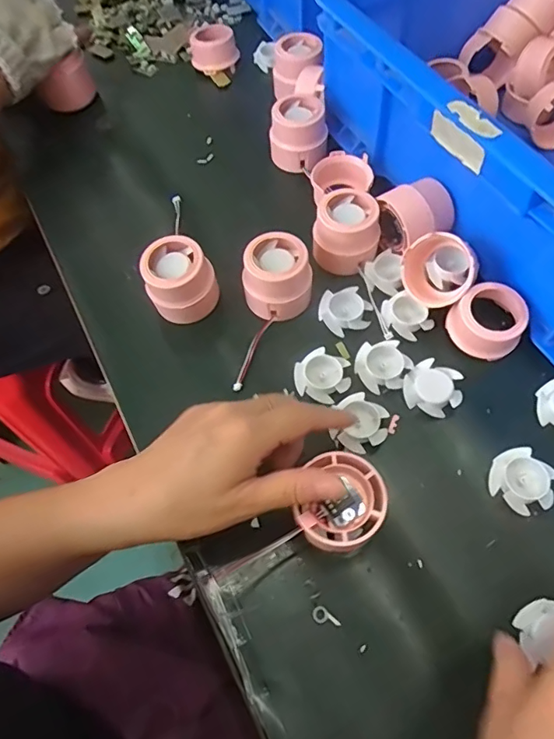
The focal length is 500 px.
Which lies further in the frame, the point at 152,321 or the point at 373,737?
the point at 152,321

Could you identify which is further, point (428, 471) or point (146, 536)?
point (428, 471)

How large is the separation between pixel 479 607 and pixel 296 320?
0.234m

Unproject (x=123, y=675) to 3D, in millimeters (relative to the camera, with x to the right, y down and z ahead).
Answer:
(-113, 225, 367)

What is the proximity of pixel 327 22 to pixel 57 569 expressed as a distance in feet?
1.452

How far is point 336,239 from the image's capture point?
404 millimetres

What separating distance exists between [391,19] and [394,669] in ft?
1.612

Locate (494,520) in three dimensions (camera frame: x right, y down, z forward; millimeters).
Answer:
(139, 96, 319)

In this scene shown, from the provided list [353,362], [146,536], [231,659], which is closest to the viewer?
[146,536]

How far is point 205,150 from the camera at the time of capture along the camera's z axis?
1.617 feet

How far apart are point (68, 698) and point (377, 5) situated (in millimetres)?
576

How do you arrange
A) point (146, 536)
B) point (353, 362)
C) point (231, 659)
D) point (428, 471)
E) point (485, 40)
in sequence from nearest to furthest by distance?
point (146, 536)
point (231, 659)
point (428, 471)
point (353, 362)
point (485, 40)

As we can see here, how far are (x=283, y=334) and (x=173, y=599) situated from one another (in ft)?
0.883

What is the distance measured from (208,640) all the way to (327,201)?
37.5 centimetres

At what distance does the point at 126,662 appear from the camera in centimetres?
38.0

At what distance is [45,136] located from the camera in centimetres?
54.0

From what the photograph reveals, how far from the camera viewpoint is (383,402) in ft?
1.190

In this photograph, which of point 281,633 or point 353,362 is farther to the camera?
point 353,362

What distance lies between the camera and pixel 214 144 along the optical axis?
0.500 metres

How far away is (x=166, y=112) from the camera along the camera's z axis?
0.514m

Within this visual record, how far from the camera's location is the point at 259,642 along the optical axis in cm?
29.4

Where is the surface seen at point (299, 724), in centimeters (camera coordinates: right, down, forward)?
(1.2, 19.4, 27.3)

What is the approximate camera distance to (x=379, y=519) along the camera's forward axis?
0.283 meters
